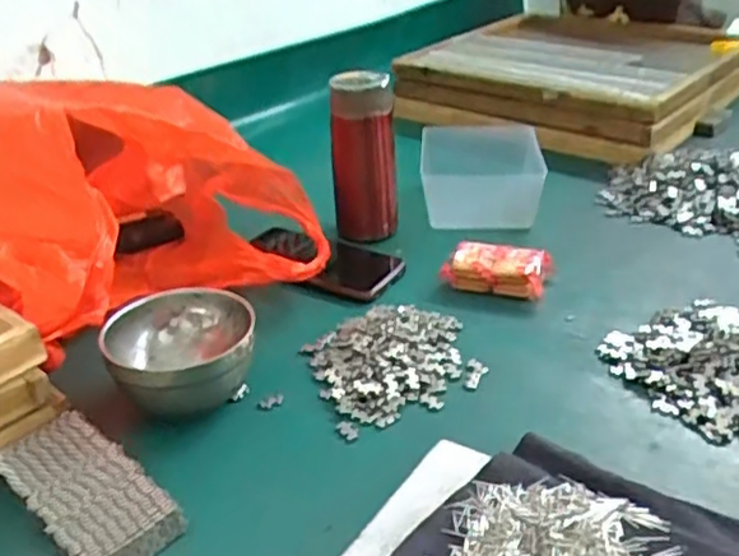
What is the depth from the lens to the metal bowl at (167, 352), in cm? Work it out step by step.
Edge pixels: (99, 347), (254, 347)
True span across the view ~ 11.4 cm
Span in the image = 254 - 99 = 155 px
Focal length ~ 760 px
Distance = focal length * true span / span in the image = 760 * 11.4 / 155 = 55.9 cm
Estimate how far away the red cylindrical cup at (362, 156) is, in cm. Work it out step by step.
Edge pixels: (359, 69), (367, 243)
True span across the view ~ 17.9 cm
Span in the image = sqrt((367 - 359)**2 + (243 - 69)**2) = 174 px
Distance = focal length * true span / span in the image = 760 * 17.9 / 174 = 78.2 cm
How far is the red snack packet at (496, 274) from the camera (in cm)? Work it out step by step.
Edge pixels: (443, 264), (548, 276)
True span across the view ~ 9.7 cm
Span in the image = sqrt((548 - 443)**2 + (276 - 264)**2) = 106 px
Distance = focal length * true span / span in the image = 760 * 9.7 / 106 = 69.5 cm
